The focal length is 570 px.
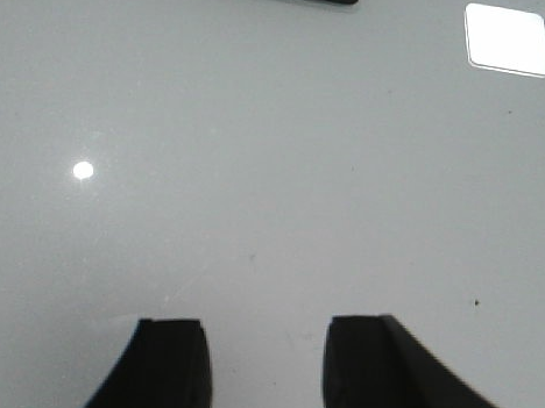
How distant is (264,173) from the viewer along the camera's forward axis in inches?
16.18

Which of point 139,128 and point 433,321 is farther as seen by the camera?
point 139,128

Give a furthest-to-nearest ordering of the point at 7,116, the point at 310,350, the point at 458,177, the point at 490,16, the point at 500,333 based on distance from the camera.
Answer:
the point at 490,16 → the point at 458,177 → the point at 7,116 → the point at 500,333 → the point at 310,350

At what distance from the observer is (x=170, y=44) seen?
0.46 m

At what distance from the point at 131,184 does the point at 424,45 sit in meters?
0.28

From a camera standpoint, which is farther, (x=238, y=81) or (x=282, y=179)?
(x=238, y=81)

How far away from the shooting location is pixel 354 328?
0.11 m

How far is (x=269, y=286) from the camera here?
37.0cm

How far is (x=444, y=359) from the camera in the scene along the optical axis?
36.3 centimetres

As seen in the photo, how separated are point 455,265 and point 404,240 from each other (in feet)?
0.12

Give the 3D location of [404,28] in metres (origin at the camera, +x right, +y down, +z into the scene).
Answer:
(0.114, -0.151, 0.501)

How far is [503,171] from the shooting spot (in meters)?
0.44

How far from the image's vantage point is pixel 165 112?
0.42 metres

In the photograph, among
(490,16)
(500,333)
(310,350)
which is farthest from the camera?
(490,16)

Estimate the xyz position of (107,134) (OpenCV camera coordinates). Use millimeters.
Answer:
(-118, -50, 409)

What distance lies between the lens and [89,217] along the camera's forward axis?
0.38 metres

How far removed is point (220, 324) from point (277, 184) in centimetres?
11.0

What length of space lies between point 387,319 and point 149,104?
1.148ft

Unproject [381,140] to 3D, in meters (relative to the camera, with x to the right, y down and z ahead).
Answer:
(0.083, -0.049, 0.439)

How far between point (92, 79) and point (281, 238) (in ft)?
0.62

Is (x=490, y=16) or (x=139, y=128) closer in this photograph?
(x=139, y=128)

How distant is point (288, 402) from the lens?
1.105 feet

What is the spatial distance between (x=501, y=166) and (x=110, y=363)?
31.3 centimetres
